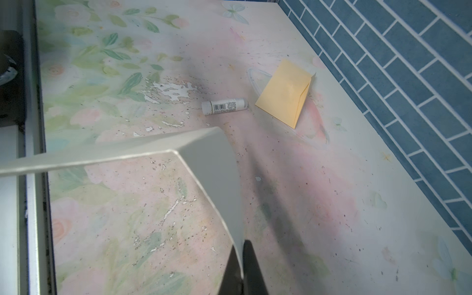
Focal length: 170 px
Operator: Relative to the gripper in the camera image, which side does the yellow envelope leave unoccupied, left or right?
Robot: Left
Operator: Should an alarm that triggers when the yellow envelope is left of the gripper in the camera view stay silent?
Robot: Yes
